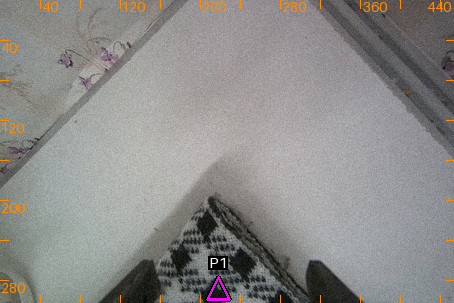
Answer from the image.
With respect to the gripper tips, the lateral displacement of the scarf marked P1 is 8 millimeters left.
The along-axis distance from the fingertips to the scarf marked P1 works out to 42 millimeters.
